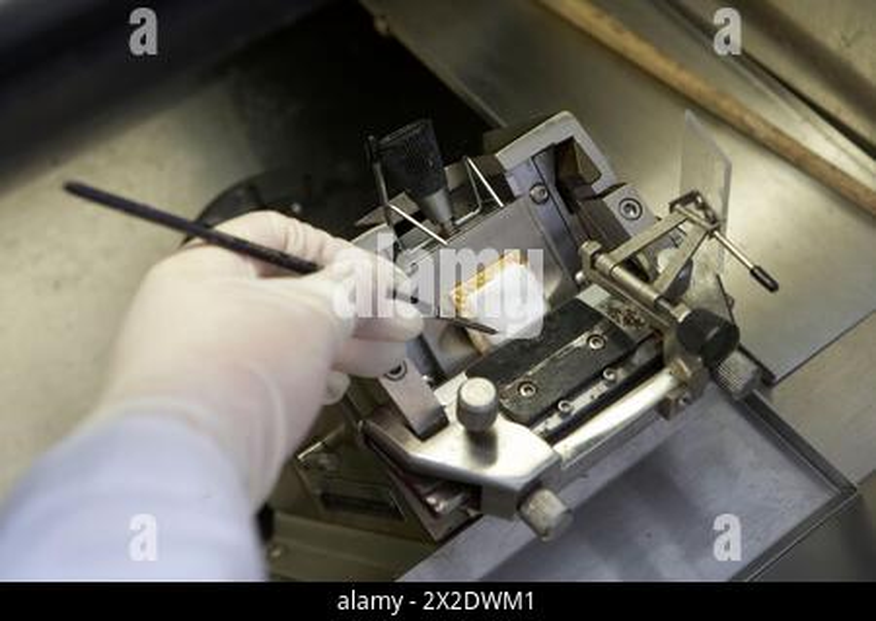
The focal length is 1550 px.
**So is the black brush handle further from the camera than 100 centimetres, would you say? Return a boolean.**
false

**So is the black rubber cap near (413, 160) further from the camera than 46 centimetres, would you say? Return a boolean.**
true

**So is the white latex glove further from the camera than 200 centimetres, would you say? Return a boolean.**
false

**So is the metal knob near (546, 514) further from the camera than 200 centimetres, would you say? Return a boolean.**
false

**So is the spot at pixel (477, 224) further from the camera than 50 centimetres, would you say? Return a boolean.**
true

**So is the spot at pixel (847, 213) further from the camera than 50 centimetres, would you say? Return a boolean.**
true

